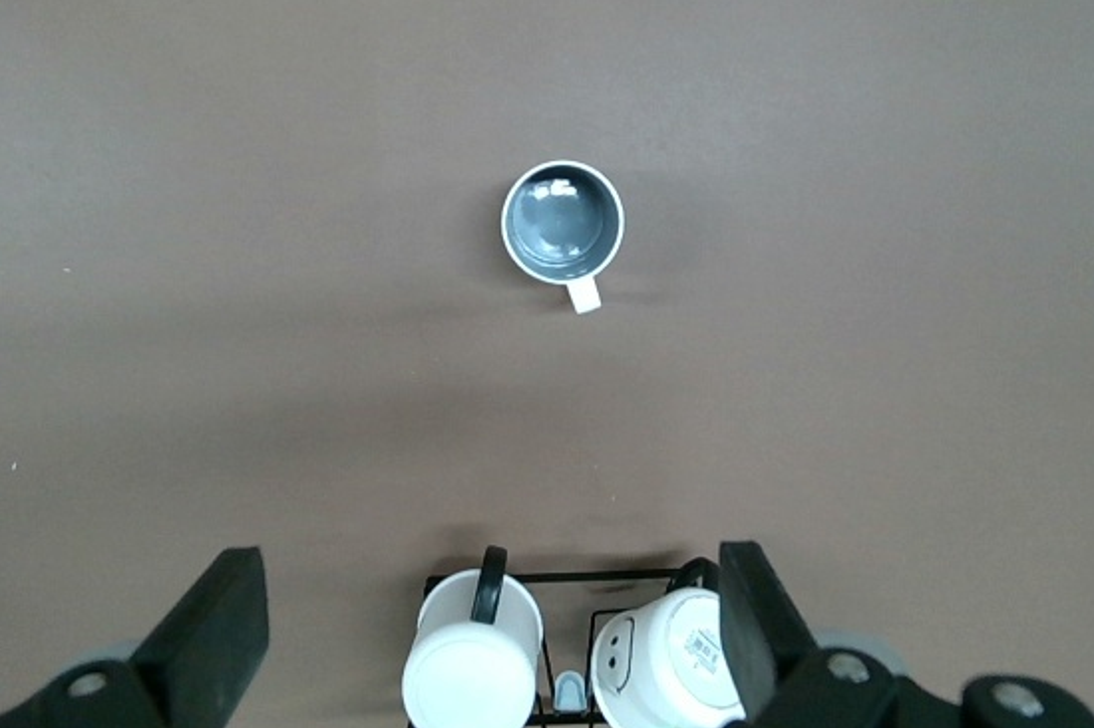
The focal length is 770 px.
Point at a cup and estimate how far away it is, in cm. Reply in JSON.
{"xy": [480, 631], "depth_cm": 49.9}
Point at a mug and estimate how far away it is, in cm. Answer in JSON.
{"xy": [665, 691], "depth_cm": 48.1}
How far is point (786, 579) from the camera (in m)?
0.644
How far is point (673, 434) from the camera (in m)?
0.629
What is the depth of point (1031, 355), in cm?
62.2
